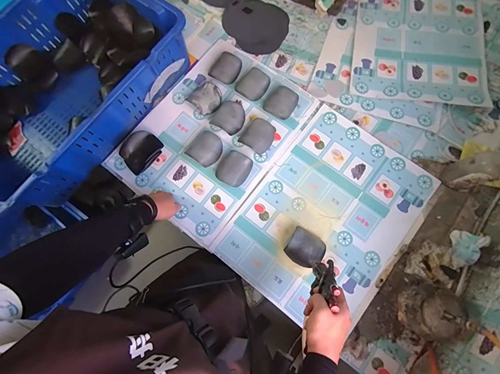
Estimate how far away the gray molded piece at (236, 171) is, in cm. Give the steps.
Endpoints: (242, 153), (225, 183)
Physical span: about 9.5 cm
Span in the image = sqrt((242 - 225)^2 + (183 - 153)^2) = 34 px
Focal length: about 260 px
Distance from the camera = focal length * physical span / span in the image = 260 * 9.5 / 34 = 72.6 cm
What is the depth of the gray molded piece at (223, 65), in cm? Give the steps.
Endpoints: (233, 54), (219, 81)
Physical span: about 9.1 cm
Span in the image = sqrt((233 - 219)^2 + (81 - 54)^2) = 30 px
Distance from the camera = focal length * physical span / span in the image = 260 * 9.1 / 30 = 78.9 cm
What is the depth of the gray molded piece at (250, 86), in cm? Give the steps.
Endpoints: (263, 71), (244, 96)
Physical span: about 9.4 cm
Span in the image = sqrt((263 - 244)^2 + (96 - 71)^2) = 31 px
Distance from the camera = focal length * physical span / span in the image = 260 * 9.4 / 31 = 78.8 cm
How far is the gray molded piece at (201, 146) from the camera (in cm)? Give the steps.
Endpoints: (216, 135), (196, 161)
Physical span: about 9.4 cm
Span in the image = sqrt((216 - 196)^2 + (161 - 135)^2) = 33 px
Distance from the camera = focal length * physical span / span in the image = 260 * 9.4 / 33 = 74.1 cm
